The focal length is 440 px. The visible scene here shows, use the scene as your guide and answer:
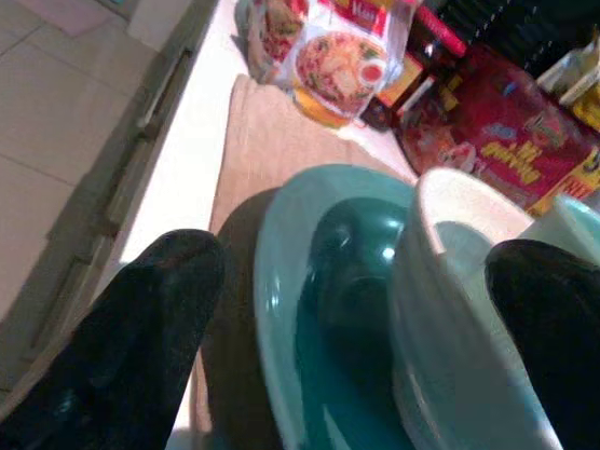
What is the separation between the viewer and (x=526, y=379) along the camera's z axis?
9.1 centimetres

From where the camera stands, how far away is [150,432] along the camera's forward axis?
7.3 cm

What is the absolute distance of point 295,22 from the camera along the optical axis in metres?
0.289

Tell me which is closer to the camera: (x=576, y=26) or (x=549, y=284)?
(x=549, y=284)

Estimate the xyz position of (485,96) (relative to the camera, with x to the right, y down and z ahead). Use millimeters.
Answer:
(158, -110, 364)

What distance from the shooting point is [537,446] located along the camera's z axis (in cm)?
8.8

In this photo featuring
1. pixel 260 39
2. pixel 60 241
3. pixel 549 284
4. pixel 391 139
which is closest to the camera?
pixel 549 284

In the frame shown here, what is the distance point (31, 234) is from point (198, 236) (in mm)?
1009

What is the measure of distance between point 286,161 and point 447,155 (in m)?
0.189

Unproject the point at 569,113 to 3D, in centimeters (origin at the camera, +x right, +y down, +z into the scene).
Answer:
(25.4, -10.5, 39.7)

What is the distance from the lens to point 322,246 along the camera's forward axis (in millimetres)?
182

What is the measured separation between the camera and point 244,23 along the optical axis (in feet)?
1.284

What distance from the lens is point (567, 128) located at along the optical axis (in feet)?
1.235

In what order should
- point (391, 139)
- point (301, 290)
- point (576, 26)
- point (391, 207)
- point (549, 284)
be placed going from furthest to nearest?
point (576, 26) > point (391, 139) > point (391, 207) > point (301, 290) > point (549, 284)

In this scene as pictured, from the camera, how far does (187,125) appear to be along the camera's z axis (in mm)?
227

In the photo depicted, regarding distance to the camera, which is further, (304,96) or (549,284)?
(304,96)

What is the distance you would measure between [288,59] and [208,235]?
23.1 centimetres

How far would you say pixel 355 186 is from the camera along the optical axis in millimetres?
218

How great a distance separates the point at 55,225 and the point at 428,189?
1023 millimetres

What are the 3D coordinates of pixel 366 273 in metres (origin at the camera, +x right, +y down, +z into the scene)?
(0.032, 0.023, 0.207)

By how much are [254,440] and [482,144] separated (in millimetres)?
332

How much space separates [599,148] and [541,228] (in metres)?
0.337

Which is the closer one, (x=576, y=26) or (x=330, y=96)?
(x=330, y=96)
